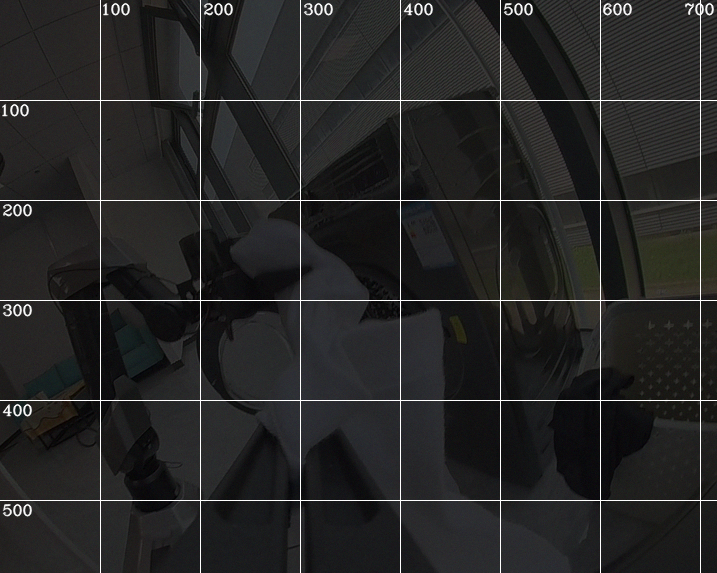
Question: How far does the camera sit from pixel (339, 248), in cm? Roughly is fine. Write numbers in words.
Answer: Sixty-eight centimetres

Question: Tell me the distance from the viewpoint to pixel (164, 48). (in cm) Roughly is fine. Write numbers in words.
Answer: One hundred eighty-four centimetres

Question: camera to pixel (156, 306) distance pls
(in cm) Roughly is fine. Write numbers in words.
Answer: Thirty-six centimetres

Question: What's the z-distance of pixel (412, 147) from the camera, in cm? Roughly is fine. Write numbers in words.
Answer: Forty-two centimetres

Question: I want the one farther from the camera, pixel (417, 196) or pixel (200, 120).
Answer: Pixel (200, 120)

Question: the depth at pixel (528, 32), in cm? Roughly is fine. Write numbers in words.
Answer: Forty-seven centimetres

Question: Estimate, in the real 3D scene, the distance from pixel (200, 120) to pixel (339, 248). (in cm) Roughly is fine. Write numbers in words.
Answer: Two hundred ninety-nine centimetres

